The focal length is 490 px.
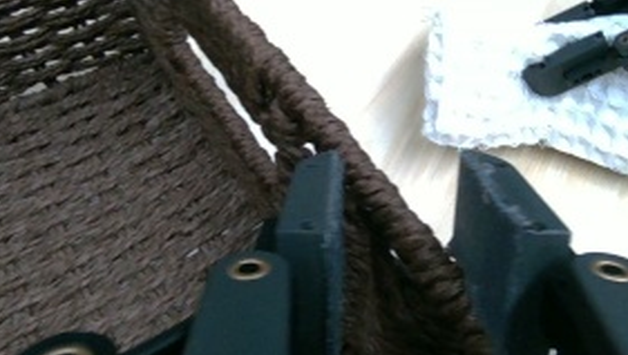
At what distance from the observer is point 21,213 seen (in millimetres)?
240

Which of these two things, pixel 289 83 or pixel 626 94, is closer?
pixel 289 83

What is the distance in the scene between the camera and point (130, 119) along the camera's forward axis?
0.881 ft

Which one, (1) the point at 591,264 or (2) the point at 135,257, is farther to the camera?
(2) the point at 135,257

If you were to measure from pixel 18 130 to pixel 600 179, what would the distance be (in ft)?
1.019

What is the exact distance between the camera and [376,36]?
0.317 meters

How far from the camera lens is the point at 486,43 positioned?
0.766 feet

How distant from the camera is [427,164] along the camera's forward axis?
26.2 centimetres

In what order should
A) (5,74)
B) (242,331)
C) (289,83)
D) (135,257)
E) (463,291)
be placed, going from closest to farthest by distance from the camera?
(242,331) < (463,291) < (289,83) < (135,257) < (5,74)

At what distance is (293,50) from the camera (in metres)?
0.313

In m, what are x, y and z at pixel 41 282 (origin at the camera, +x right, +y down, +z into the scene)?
(-0.116, 0.045, 0.221)

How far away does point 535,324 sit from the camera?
0.073 metres

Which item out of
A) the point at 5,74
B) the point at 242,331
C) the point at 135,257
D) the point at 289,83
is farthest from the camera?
the point at 5,74

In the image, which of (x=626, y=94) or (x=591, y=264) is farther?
(x=626, y=94)

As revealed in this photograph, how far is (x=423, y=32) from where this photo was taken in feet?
1.045

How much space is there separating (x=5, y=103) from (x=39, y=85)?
0.061 feet

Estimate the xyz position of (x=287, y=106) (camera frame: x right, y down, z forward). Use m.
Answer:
(-0.007, -0.020, 0.136)

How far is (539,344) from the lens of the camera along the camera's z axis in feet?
0.243

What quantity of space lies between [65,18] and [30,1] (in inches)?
0.69

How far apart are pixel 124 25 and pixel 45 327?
0.526 ft

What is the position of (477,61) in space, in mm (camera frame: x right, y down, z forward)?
(83, -59, 237)

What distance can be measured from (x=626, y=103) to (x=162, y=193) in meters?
0.241

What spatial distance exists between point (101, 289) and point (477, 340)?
0.181 meters
